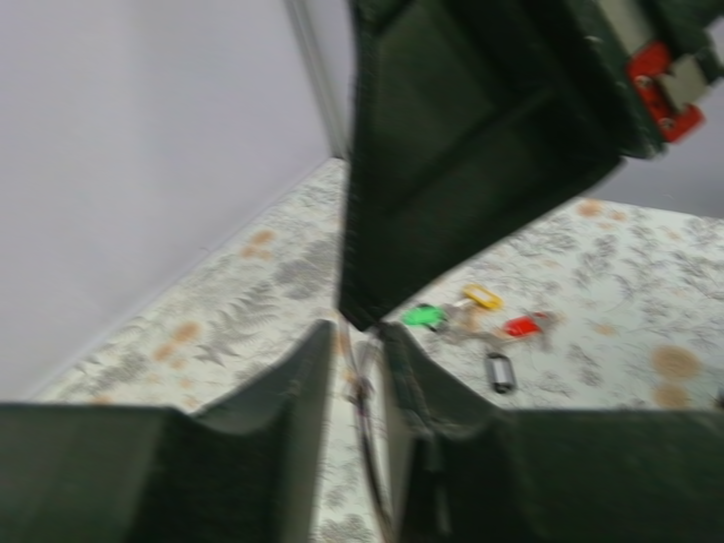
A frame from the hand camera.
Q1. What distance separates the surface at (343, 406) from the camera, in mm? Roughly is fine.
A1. 474 mm

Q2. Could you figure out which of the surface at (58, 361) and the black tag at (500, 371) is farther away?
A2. the surface at (58, 361)

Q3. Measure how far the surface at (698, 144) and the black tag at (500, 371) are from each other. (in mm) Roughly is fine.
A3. 400 mm

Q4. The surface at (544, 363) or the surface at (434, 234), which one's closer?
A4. the surface at (434, 234)

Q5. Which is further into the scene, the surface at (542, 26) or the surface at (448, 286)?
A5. the surface at (448, 286)

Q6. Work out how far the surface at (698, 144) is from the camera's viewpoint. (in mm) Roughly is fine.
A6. 550 mm

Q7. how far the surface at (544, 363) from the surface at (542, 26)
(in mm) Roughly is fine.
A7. 417 mm

